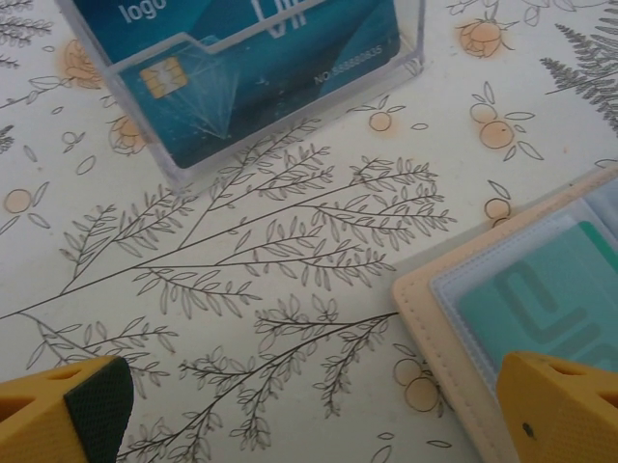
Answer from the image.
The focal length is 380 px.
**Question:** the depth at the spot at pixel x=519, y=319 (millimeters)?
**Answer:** 114 millimeters

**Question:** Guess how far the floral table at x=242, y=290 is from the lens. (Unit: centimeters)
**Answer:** 12.4 centimeters

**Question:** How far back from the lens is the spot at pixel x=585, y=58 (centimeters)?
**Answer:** 15.0 centimeters

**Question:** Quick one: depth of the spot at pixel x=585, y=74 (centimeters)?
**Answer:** 14.8 centimeters

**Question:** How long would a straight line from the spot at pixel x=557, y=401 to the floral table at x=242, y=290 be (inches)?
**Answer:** 3.4 inches

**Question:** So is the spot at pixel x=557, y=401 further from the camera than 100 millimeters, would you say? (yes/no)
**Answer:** no

